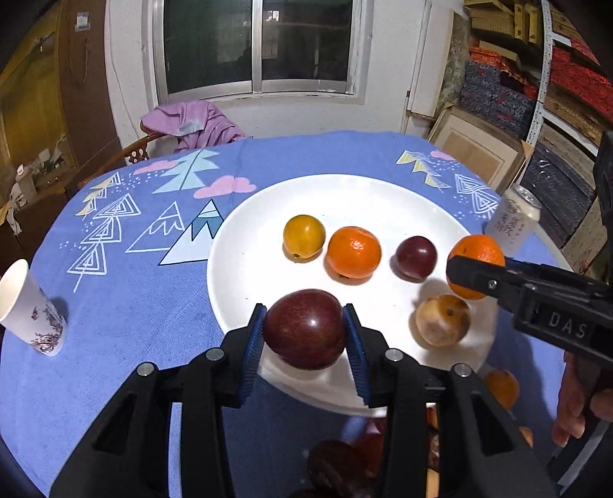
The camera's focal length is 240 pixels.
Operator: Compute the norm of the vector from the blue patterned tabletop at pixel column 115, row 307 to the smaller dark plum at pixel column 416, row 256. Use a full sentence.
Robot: The direct distance between the blue patterned tabletop at pixel column 115, row 307 and the smaller dark plum at pixel column 416, row 256 works out to 281 mm.
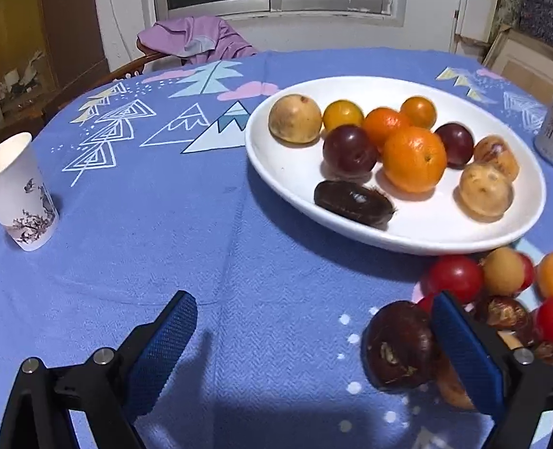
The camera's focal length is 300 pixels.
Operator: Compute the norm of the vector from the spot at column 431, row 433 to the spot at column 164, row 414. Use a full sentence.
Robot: The direct distance between the spot at column 431, row 433 and the spot at column 164, row 414 works out to 131 mm.
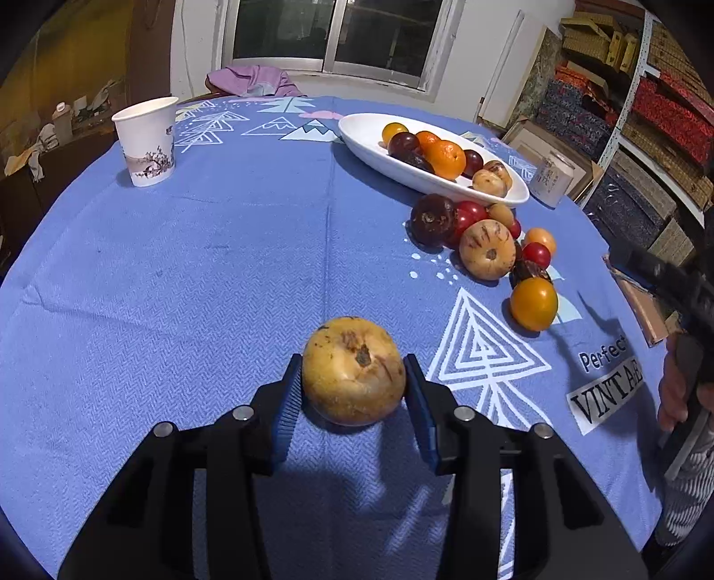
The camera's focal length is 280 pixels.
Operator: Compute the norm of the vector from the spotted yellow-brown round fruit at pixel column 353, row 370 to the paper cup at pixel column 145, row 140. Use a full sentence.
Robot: The direct distance between the spotted yellow-brown round fruit at pixel column 353, row 370 and the paper cup at pixel column 145, row 140 works out to 271 mm.
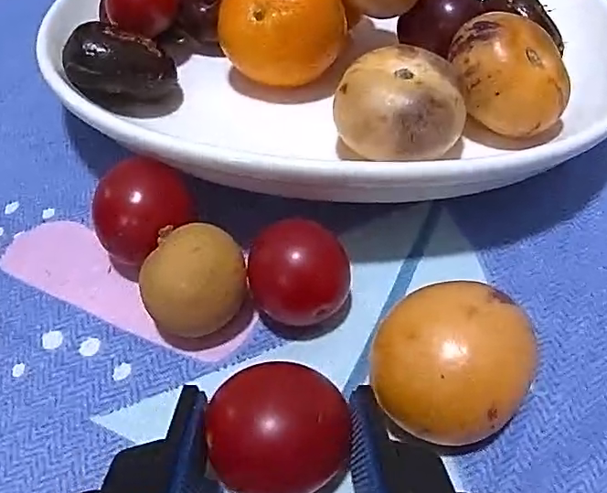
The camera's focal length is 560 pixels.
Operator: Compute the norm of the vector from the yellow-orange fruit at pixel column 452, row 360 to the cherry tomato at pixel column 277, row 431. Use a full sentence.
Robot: The direct distance between the yellow-orange fruit at pixel column 452, row 360 and the cherry tomato at pixel column 277, row 431 works out to 39 mm.
